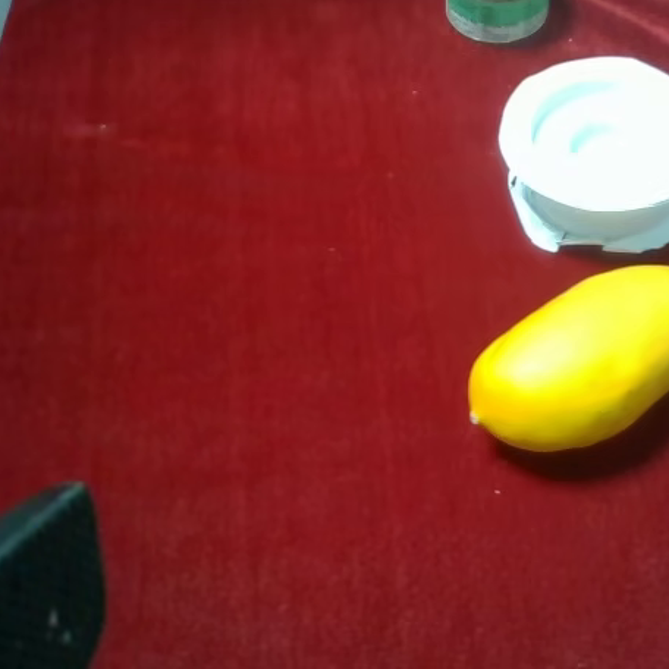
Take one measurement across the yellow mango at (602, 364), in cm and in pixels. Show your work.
Physical span ≈ 5.7 cm
Endpoints: (555, 299), (640, 415)
Apparent span = sqrt((640 - 555)^2 + (415 - 299)^2) = 144 px
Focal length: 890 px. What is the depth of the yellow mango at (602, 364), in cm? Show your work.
Distance from the camera = focal length * physical span / apparent span = 890 * 5.7 / 144 = 35.2 cm
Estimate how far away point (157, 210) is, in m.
0.445
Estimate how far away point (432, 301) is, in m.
0.419
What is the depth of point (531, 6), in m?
0.497
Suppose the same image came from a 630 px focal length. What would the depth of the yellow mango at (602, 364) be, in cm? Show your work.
Distance from the camera = focal length * physical span / apparent span = 630 * 5.7 / 144 = 24.9 cm
